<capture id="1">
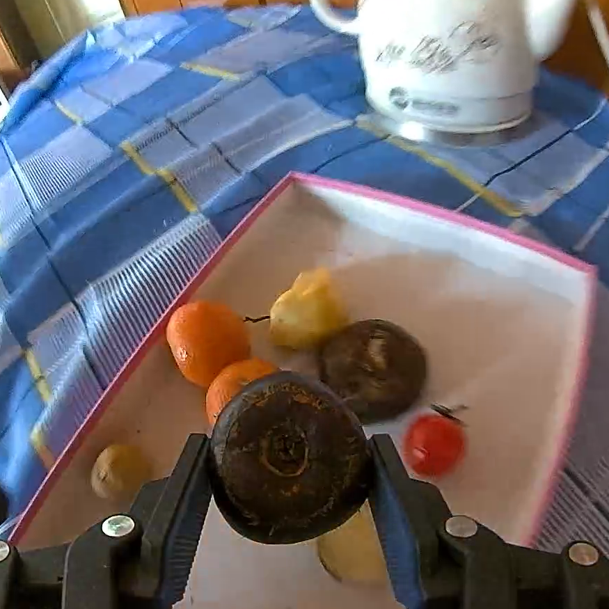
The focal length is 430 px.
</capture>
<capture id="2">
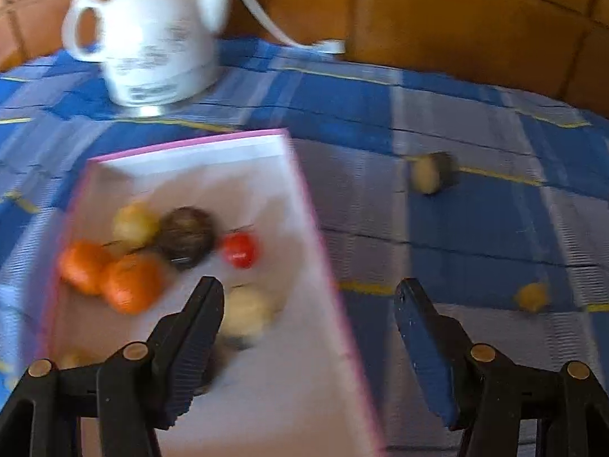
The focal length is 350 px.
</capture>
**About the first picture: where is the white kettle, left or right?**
Right

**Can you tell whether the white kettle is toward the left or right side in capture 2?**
Left

